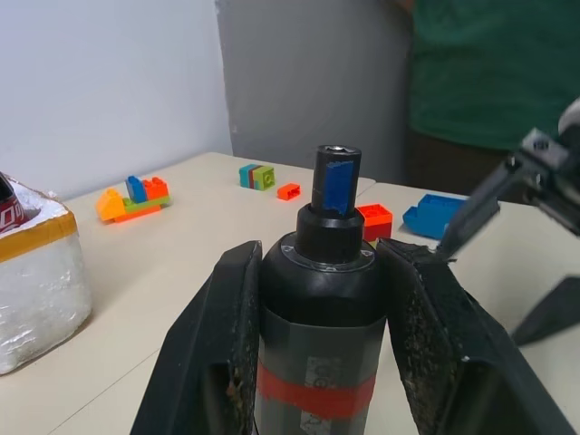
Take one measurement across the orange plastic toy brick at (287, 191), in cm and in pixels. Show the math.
Real span ≈ 3.8 cm
Opposite edges: (277, 197), (299, 186)
Span in pixels = √((299 - 277)² + (197 - 186)²) = 25 px
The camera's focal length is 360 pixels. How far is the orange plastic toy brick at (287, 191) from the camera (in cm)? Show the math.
Depth = focal length · real span / span in pixels = 360 · 3.8 / 25 = 54.7 cm
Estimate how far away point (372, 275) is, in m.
0.085
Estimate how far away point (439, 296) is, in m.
0.066
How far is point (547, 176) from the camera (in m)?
0.165
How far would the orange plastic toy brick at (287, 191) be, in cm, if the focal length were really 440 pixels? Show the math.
Depth = focal length · real span / span in pixels = 440 · 3.8 / 25 = 66.9 cm
